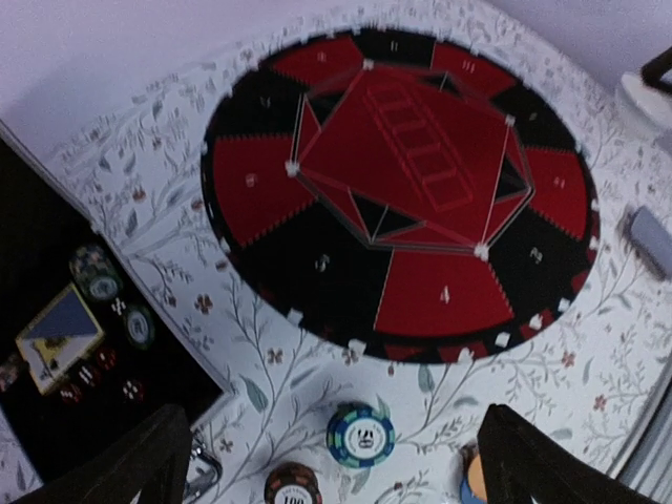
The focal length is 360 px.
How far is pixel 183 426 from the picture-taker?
0.091 metres

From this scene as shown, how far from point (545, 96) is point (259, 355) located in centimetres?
52.2

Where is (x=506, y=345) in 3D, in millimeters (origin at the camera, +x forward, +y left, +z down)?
(289, -156, 89)

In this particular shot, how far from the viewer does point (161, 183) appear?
0.354m

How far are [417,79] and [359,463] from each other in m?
0.439

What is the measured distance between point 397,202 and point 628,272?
0.979 ft

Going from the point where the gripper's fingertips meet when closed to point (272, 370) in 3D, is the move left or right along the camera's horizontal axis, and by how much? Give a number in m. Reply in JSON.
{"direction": "left", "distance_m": 0.050}

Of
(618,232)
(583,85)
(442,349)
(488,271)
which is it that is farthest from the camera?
(583,85)

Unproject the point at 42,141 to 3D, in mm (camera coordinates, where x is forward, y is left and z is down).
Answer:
(356, 390, -142)

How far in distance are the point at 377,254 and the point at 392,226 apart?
1.31 inches

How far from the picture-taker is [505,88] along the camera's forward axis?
17.24 inches

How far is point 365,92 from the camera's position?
0.415m

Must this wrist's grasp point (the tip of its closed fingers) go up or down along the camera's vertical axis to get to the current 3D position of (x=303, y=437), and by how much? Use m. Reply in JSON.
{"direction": "down", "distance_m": 0.100}

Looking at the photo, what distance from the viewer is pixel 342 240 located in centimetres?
32.8

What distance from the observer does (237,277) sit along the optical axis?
31.2 cm

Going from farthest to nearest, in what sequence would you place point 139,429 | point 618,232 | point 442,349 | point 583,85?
point 583,85, point 618,232, point 442,349, point 139,429

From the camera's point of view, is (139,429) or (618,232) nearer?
(139,429)

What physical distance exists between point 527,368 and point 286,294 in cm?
23.1

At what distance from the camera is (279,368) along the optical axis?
28.0 cm

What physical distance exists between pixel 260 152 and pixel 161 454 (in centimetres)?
33.4

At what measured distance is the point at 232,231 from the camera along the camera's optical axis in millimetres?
329

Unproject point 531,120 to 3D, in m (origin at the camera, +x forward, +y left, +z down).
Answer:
(0.413, -0.269, -0.172)

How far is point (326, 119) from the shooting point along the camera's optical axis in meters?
0.392

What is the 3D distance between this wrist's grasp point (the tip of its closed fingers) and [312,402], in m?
0.191

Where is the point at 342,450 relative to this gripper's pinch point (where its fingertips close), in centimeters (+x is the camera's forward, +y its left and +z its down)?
(11.0, -0.6, 7.9)

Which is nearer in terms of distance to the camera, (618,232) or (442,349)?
(442,349)

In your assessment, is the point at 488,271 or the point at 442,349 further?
the point at 488,271
